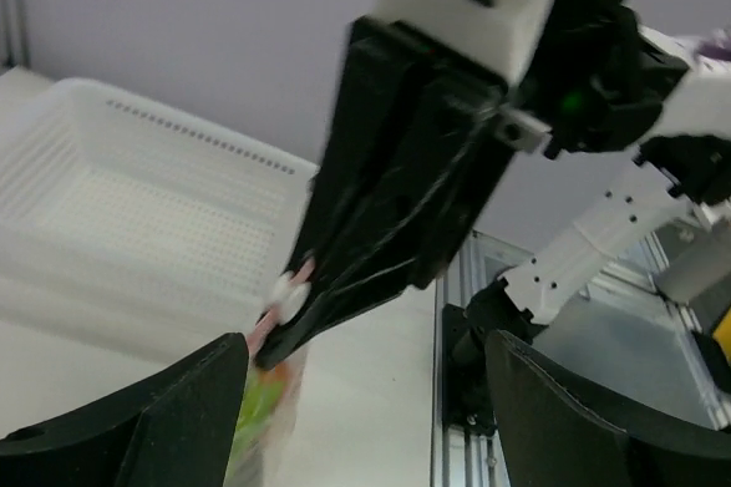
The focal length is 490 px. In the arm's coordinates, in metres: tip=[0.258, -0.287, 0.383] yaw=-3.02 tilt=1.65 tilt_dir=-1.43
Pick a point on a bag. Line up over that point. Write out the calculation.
Bag: at (252, 437)
Where the gripper would land: below the image
Error right in the image ≈ -0.021 m
Error up in the image ≈ 0.009 m
Image right, in the arm's axes = (cos(yaw), sin(yaw)) = (cos(-3.02), sin(-3.02)) = (-0.993, -0.121)
Image up, in the arm's axes = (-sin(yaw), cos(yaw)) = (0.121, -0.993)
Move = error right × image right + error up × image up = -0.021 × (-0.993, -0.121) + 0.009 × (0.121, -0.993) = (0.022, -0.006) m
Goal = tip + move = (0.258, -0.287) + (0.022, -0.006) = (0.280, -0.293) m
Distance to move = √(0.022² + (-0.006)²) = 0.023 m
Lined up to begin with (within 0.02 m)? 0.023 ≥ 0.02, so no
